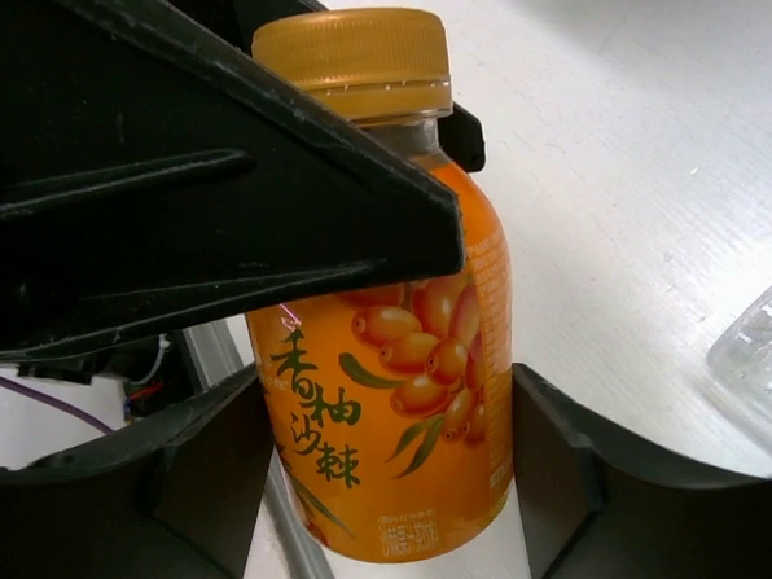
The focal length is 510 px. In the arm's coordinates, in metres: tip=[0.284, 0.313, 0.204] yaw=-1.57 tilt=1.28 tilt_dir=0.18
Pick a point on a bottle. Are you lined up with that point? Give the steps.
Bottle: at (386, 381)
Going straight down, the gripper lands at: (393, 375)
Error right in the picture ≈ 0.020 m
Error up in the picture ≈ -0.011 m
Picture right, in the arm's axes = (cos(yaw), sin(yaw)) = (cos(-1.57), sin(-1.57)) = (0.001, -1.000)
Picture up, in the arm's axes = (-sin(yaw), cos(yaw)) = (1.000, 0.001)
Move = error right × picture right + error up × picture up = 0.020 × (0.001, -1.000) + (-0.011) × (1.000, 0.001) = (-0.011, -0.020) m
Goal = tip + move = (0.284, 0.313) + (-0.011, -0.020) = (0.273, 0.293) m
Distance to move = √((-0.011)² + (-0.020)²) = 0.023 m
Lined up (within 0.02 m)? 0.023 ≥ 0.02, so no
